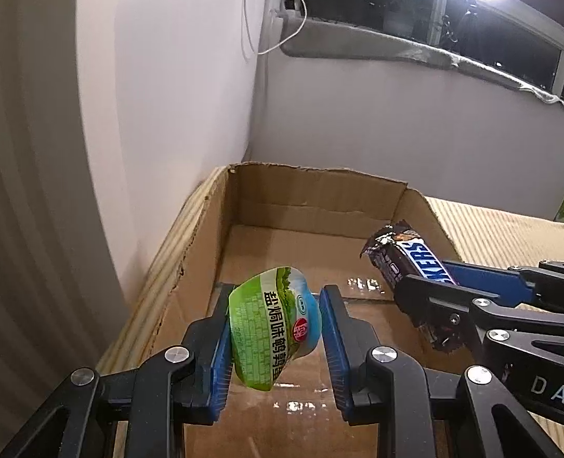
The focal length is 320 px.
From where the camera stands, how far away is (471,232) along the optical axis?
32.4 centimetres

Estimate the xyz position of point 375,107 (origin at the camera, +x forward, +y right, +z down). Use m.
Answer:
(0.702, 0.223, -0.287)

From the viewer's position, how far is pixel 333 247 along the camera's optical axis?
0.895ft

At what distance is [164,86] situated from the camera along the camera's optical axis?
0.211 metres

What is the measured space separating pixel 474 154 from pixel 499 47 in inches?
38.22

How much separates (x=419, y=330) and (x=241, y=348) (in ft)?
0.534

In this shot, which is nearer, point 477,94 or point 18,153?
point 18,153

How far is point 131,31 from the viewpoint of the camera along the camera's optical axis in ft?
0.460

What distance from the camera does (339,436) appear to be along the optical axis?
0.142m

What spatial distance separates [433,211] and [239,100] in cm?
43.0

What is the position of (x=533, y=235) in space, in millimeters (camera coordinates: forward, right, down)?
(335, 339, 15)

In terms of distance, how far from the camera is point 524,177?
29.98 inches

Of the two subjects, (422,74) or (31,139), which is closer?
(31,139)

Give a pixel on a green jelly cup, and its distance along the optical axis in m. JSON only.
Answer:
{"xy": [274, 329], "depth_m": 0.095}

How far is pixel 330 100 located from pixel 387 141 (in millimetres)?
178

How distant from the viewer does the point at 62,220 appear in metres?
0.153

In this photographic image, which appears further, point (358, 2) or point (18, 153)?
point (358, 2)

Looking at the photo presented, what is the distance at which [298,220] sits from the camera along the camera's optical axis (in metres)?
0.281
